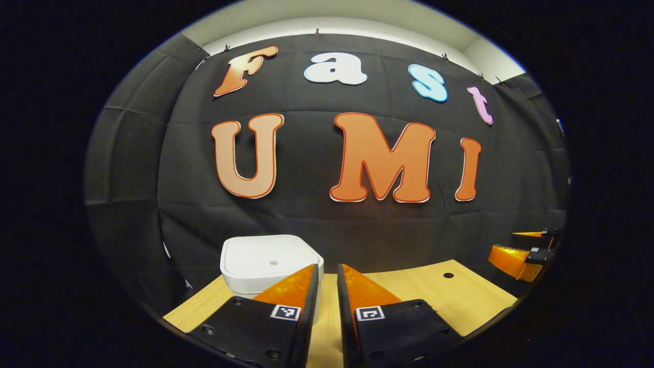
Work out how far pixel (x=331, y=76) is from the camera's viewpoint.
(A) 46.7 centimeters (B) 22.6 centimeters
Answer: (A) 46.7 centimeters
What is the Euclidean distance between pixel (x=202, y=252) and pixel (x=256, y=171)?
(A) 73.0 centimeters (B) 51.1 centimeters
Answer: (B) 51.1 centimeters
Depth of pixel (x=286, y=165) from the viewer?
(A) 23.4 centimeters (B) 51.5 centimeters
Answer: (B) 51.5 centimeters
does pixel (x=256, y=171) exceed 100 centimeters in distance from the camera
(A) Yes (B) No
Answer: (B) No
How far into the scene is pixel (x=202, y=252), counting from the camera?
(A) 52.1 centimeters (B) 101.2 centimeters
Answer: (A) 52.1 centimeters
